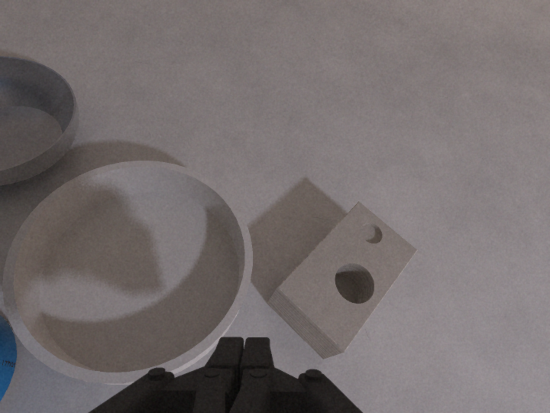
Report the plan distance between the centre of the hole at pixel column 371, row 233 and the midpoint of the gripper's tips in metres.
0.108
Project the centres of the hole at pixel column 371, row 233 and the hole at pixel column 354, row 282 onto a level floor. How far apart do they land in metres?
0.034
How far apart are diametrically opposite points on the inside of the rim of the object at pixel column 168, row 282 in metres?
0.108
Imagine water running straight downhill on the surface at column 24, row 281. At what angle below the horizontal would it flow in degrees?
89
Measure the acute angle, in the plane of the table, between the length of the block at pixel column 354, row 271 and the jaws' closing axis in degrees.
48
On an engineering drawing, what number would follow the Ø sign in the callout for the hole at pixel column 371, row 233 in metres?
0.014
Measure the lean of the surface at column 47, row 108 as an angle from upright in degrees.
54
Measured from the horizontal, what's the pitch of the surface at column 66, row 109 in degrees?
50
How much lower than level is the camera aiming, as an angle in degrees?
59
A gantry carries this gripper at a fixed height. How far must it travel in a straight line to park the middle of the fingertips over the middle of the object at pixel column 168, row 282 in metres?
0.076
